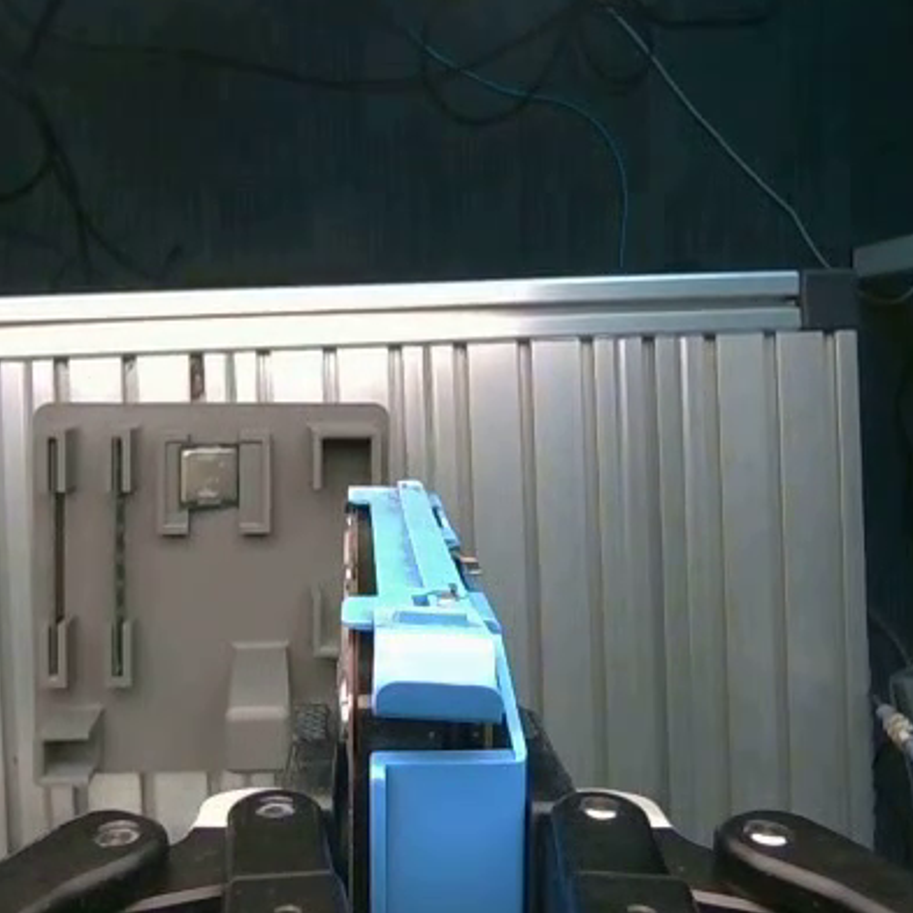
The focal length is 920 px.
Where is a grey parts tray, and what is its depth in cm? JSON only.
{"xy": [189, 519], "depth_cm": 53.7}
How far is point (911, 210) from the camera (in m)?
1.478
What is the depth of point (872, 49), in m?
1.470
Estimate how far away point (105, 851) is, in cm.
10.2
